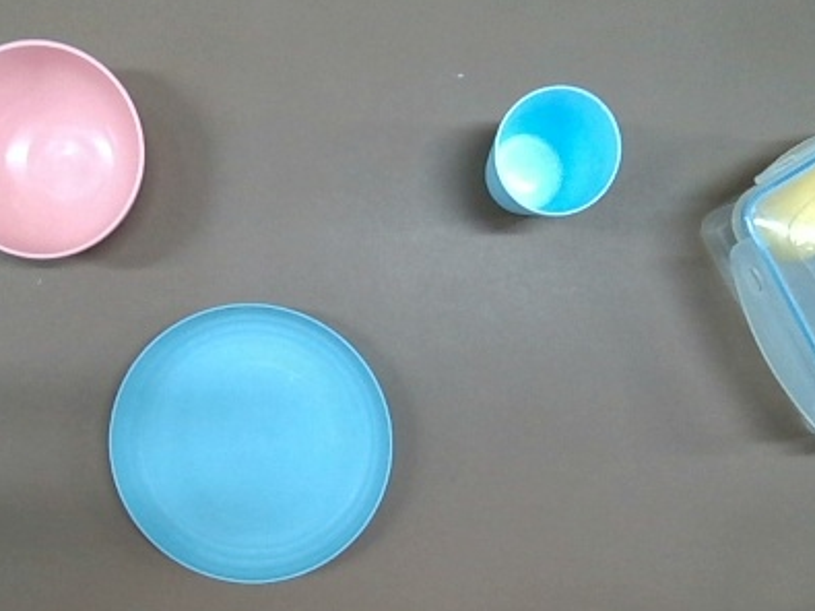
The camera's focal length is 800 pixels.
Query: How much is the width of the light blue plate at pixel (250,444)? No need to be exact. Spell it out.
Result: Twenty centimetres
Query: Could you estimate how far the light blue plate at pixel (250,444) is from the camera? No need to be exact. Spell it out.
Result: Fifty-eight centimetres
